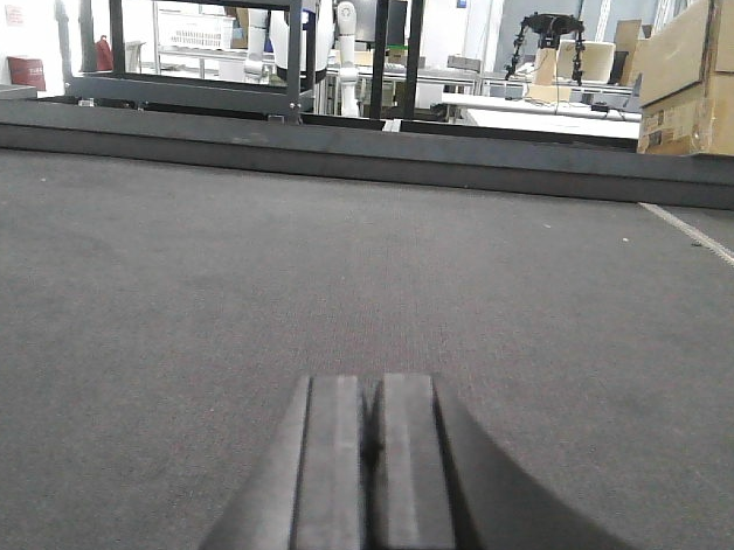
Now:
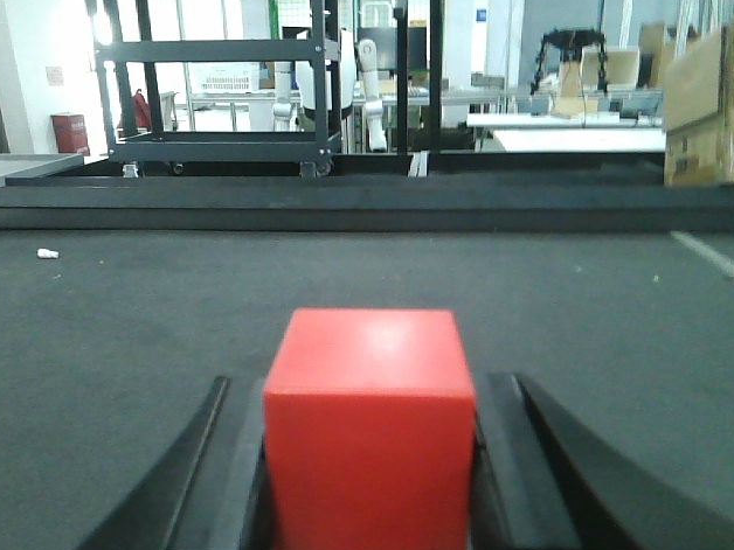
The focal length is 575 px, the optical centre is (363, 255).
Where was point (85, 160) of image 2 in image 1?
[39, 94]
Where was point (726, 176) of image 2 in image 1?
[700, 149]
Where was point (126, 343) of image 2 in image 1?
[61, 254]
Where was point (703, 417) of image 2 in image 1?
[671, 360]
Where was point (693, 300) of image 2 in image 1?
[662, 260]
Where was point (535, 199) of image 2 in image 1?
[509, 157]
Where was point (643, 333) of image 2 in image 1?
[611, 284]
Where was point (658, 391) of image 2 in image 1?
[626, 335]
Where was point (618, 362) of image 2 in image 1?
[586, 307]
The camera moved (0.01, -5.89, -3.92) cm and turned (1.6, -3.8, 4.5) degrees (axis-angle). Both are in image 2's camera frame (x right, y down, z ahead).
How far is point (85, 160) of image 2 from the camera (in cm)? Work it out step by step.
In image 1: (39, 94)
Lens distortion: small
Without the rotation = (39, 94) rotated by (-1.6, 3.8, -4.5) degrees = (79, 140)
Parallax in y = 140 - 160 = -20 px
Pixels from centre = 140 - 255 = -115 px
Depth = (focal length * move down - pixels from centre * move ahead) / parallax = (575 * (-5.89) - (-115) * (-3.92)) / (-20) = (-3386.75 - 450.8) / (-20) = -3837.55 / (-20) = 191.9 cm
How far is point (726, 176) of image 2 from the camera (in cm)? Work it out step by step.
In image 1: (700, 149)
Lens distortion: small
Without the rotation = (700, 149) rotated by (-1.6, 3.8, -4.5) degrees = (742, 133)
Parallax in y = 133 - 176 = -43 px
Pixels from centre = 133 - 255 = -122 px
Depth = (focal length * move down - pixels from centre * move ahead) / parallax = (575 * (-5.89) - (-122) * (-3.92)) / (-43) = (-3386.75 - 478.24) / (-43) = -3864.99 / (-43) = 89.9 cm
